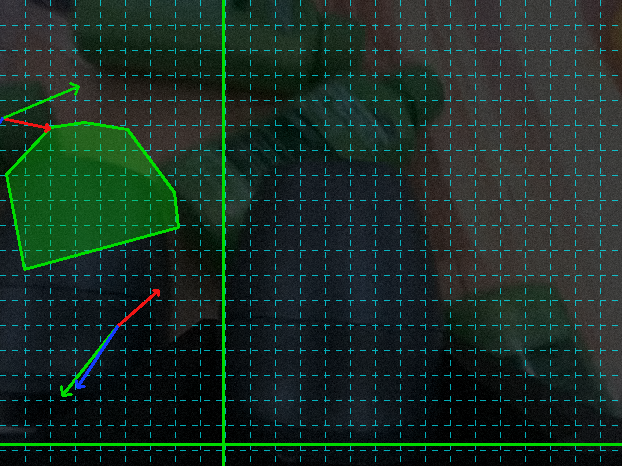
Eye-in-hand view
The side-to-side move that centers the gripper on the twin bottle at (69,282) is five centimetres to the left.
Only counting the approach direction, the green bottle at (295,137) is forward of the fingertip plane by four centimetres.
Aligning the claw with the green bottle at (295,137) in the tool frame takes zero centimetres to the left and four centimetres up.
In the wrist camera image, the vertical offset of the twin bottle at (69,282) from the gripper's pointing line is two centimetres up.
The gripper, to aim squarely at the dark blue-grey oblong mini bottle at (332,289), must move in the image up.
